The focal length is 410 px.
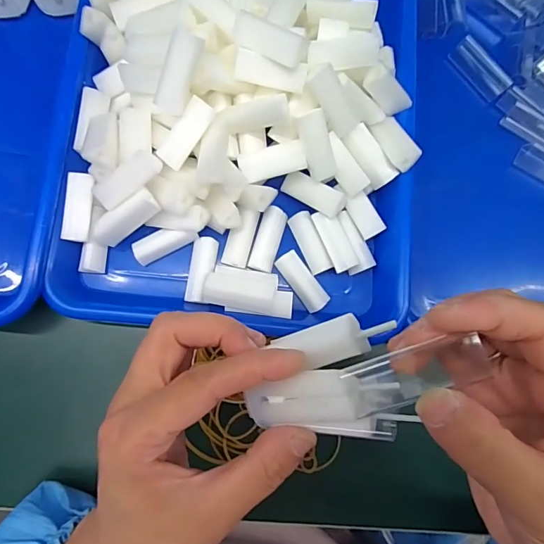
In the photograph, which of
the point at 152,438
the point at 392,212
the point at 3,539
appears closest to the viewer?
the point at 152,438

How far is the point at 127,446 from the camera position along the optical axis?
162 mm

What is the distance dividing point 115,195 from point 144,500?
0.179 m

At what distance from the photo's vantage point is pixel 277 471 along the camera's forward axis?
175 millimetres

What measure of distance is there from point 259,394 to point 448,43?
1.082 feet

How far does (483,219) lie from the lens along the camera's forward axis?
13.17 inches

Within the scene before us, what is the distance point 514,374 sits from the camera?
7.17 inches

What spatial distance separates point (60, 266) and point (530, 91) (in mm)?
386

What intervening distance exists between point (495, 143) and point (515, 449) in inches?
10.91

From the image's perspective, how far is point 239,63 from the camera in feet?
0.823

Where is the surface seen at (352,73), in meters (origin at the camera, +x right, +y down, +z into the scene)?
(0.054, -0.135, 0.275)

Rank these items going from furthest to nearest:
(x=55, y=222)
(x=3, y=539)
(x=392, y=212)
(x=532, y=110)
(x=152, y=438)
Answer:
(x=532, y=110) > (x=392, y=212) > (x=55, y=222) > (x=3, y=539) > (x=152, y=438)

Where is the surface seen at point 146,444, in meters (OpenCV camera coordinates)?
(-0.050, 0.068, 0.161)

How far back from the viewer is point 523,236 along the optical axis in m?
0.333

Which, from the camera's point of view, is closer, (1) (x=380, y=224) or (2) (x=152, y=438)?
(2) (x=152, y=438)

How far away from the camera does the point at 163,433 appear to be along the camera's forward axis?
6.34 inches

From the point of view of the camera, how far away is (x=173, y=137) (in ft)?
0.848

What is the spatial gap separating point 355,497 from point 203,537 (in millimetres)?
165

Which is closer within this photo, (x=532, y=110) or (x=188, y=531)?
(x=188, y=531)

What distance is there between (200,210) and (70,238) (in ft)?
0.288

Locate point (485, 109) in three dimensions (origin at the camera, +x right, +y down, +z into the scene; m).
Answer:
(0.178, -0.137, 0.348)

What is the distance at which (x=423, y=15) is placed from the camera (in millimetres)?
335

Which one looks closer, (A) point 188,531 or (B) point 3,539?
(A) point 188,531
